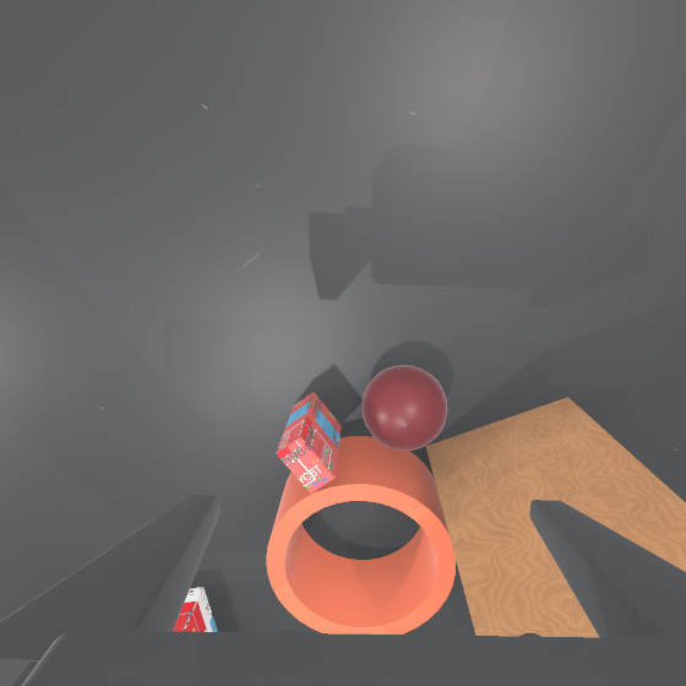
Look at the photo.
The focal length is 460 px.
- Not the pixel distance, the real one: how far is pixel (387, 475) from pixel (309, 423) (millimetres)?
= 47
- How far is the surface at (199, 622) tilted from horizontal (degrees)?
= 90
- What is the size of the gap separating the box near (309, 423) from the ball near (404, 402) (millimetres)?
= 18
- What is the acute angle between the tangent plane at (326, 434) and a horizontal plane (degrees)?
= 90
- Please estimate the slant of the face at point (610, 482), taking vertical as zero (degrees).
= 0
